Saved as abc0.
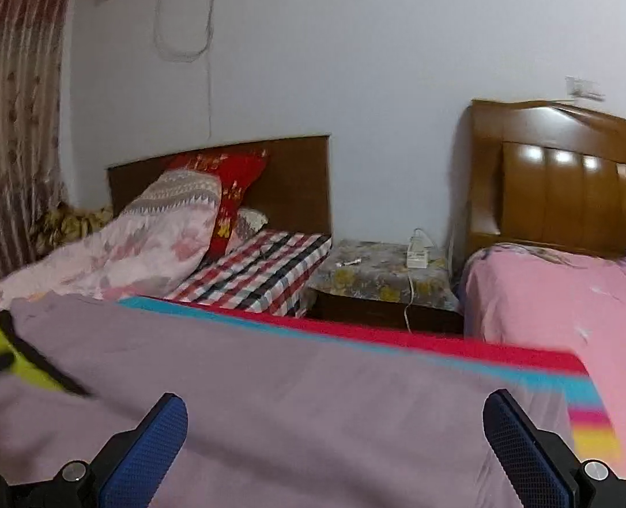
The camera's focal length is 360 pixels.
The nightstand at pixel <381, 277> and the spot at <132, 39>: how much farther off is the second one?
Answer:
~1.7 ft
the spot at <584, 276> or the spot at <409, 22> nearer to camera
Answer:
The spot at <584, 276>
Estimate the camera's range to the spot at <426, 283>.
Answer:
~3.8 ft
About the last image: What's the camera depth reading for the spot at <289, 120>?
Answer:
~5.2 ft
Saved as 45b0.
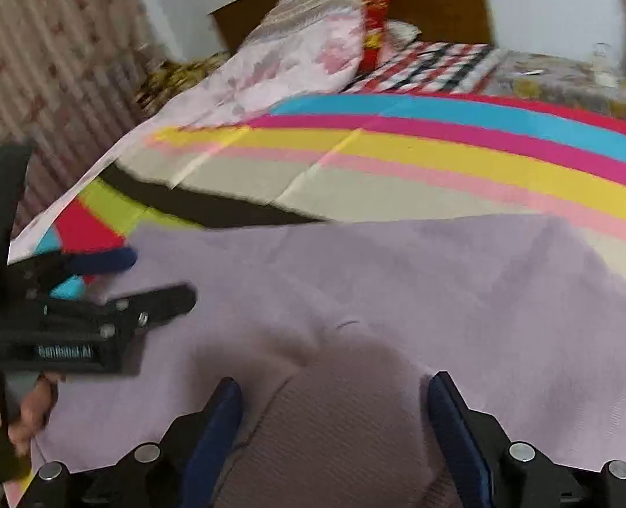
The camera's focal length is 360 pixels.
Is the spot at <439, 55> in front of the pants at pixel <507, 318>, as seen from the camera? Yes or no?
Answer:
No
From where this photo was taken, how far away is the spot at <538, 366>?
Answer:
~0.4 ft
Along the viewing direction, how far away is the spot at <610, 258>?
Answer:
~0.5 ft
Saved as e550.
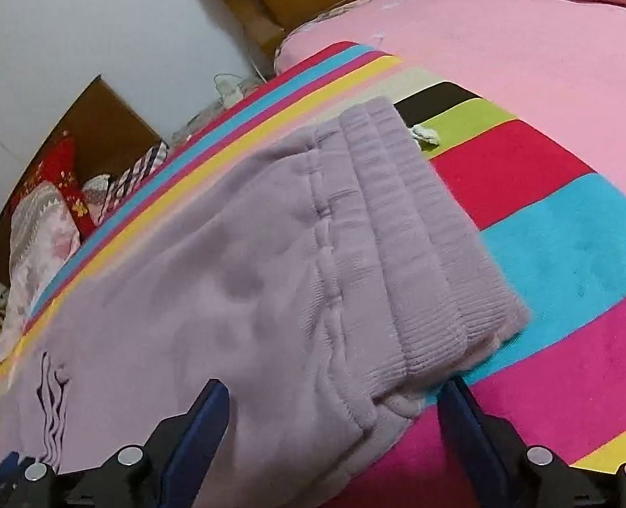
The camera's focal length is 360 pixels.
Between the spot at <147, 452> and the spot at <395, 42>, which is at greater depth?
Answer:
The spot at <395, 42>
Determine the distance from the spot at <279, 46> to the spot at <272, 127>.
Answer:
~3.7 ft
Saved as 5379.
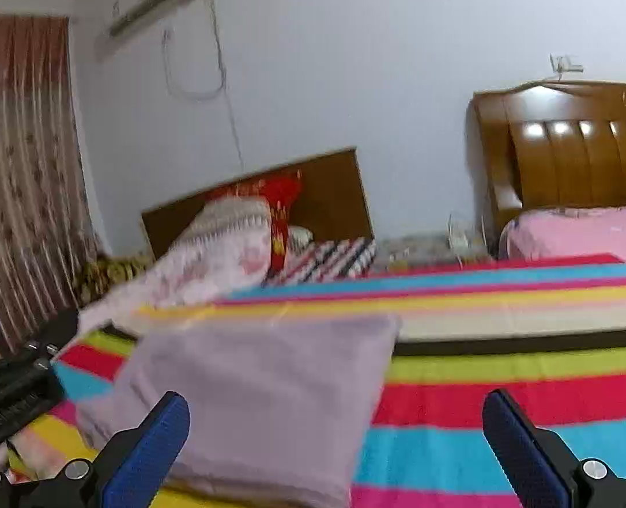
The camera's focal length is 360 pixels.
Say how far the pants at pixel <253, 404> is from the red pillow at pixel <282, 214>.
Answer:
~4.7 ft
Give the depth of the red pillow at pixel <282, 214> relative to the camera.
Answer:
~5.5 ft
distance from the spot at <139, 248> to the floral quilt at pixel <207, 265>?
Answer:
~4.1 ft
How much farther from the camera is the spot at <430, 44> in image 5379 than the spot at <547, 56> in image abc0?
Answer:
1.1 ft
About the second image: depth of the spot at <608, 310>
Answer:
~0.4 ft
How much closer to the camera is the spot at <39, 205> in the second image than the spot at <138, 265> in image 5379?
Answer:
2.0 ft
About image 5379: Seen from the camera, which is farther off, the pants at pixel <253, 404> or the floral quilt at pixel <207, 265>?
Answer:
The floral quilt
